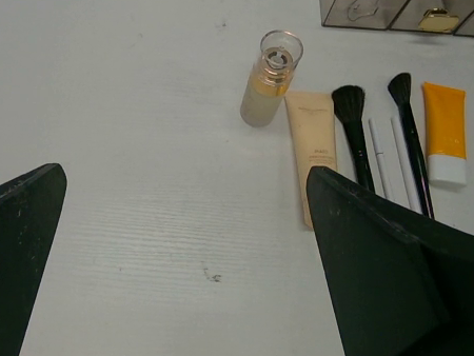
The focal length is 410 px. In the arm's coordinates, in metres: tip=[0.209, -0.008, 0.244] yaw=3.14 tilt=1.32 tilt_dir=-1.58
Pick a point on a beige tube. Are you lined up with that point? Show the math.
Beige tube: pixel (313, 151)
Spot straight below the gripper: (183, 257)
Offset right in the picture ≈ 0.121 m
Offset up in the picture ≈ 0.094 m
Picture right, in the arm's axes = (cos(yaw), sin(yaw)) = (cos(3.14), sin(3.14)) = (-1.000, 0.002)
Picture up, in the arm's axes = (-sin(yaw), cos(yaw)) = (-0.002, -1.000)
Move = offset right · picture right + offset up · picture up = 0.121 · (-1.000, 0.002) + 0.094 · (-0.002, -1.000) = (-0.121, -0.094) m
Goal = tip + move = (0.209, -0.008) + (-0.121, -0.094) = (0.088, -0.102) m
Distance to move = √((-0.121)² + (-0.094)²) = 0.153 m
Lined up (within 0.02 m)? 0.153 ≥ 0.02, so no
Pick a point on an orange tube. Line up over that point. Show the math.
Orange tube: pixel (445, 130)
Spot straight below the gripper: (183, 257)
Offset right in the picture ≈ 0.262 m
Offset up in the picture ≈ 0.123 m
Picture right, in the arm's axes = (cos(yaw), sin(yaw)) = (cos(3.14), sin(3.14)) = (-1.000, 0.002)
Picture up, in the arm's axes = (-sin(yaw), cos(yaw)) = (-0.002, -1.000)
Move = offset right · picture right + offset up · picture up = 0.262 · (-1.000, 0.002) + 0.123 · (-0.002, -1.000) = (-0.262, -0.122) m
Goal = tip + move = (0.209, -0.008) + (-0.262, -0.122) = (-0.053, -0.130) m
Distance to move = √((-0.262)² + (-0.122)²) = 0.289 m
Lined up already (within 0.02 m)? 0.289 ≥ 0.02, so no
